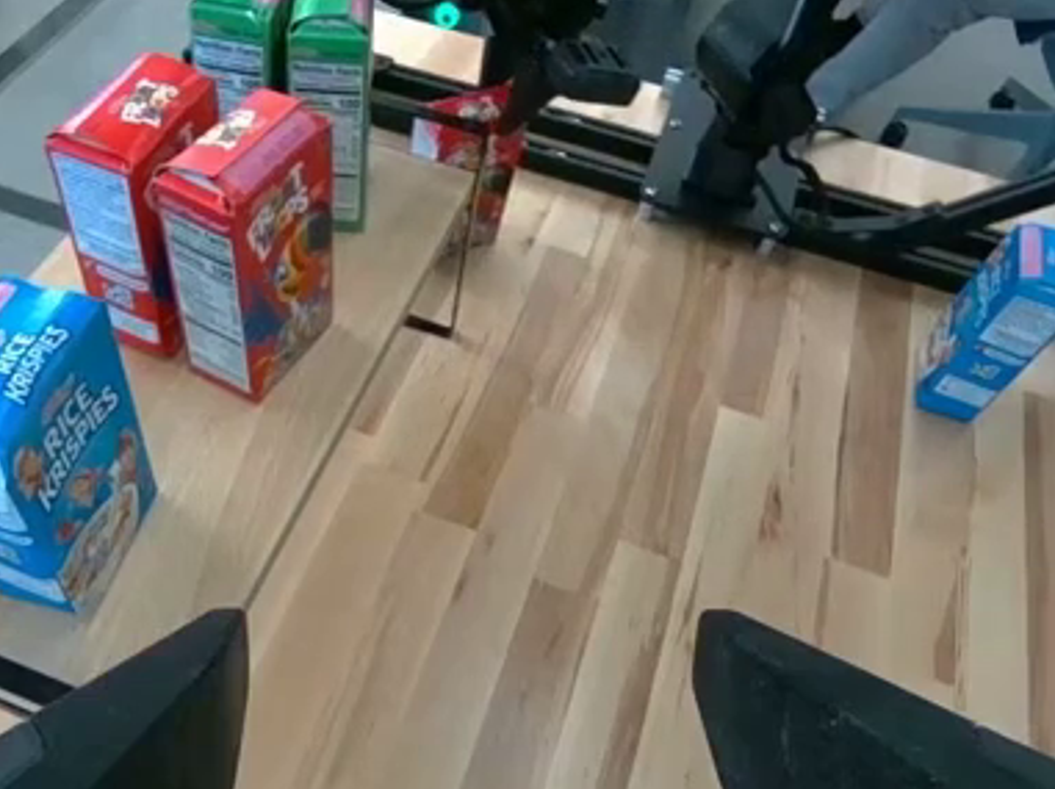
Okay, and how long is the red box seen at column 245, row 189?
(A) 129 millimeters (B) 196 millimeters (C) 85 millimeters
=> (A) 129 millimeters
Estimate how far the red box seen at column 245, row 189 lies from the green cereal box seen at column 330, row 62 in the physical scene.
(A) 118 millimeters (B) 54 millimeters
=> (A) 118 millimeters
Which is nearest the camera out of the red box seen at column 245, row 189 and the green cereal box seen at column 330, row 62?
(A) the red box (B) the green cereal box
=> (A) the red box
